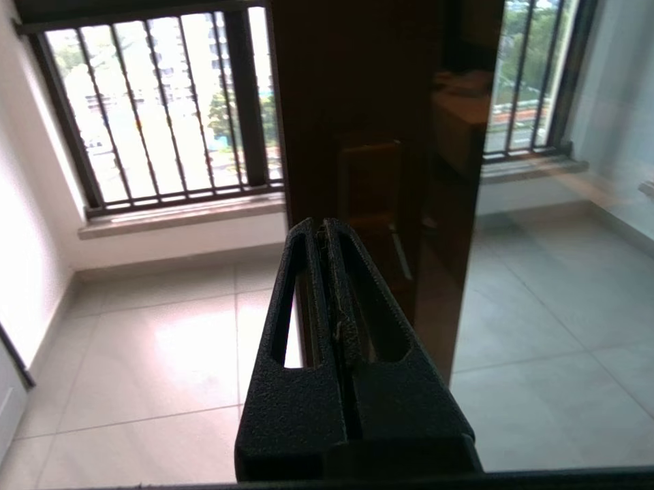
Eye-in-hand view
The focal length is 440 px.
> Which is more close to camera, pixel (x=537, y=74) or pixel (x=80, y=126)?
Pixel (x=80, y=126)
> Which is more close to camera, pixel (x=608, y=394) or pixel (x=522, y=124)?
Pixel (x=608, y=394)
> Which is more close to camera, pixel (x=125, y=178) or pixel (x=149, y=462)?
Pixel (x=149, y=462)
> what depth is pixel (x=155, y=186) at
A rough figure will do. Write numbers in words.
One hundred ninety centimetres
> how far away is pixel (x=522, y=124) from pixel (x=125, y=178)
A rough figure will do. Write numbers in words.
One hundred eighty-four centimetres
